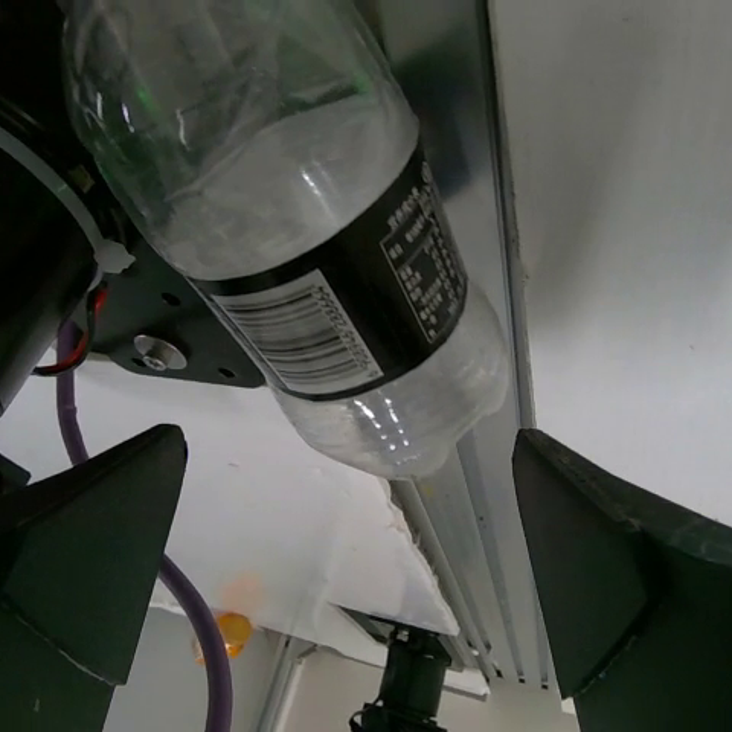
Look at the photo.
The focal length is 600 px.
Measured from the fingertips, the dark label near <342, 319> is 4.3 centimeters away.
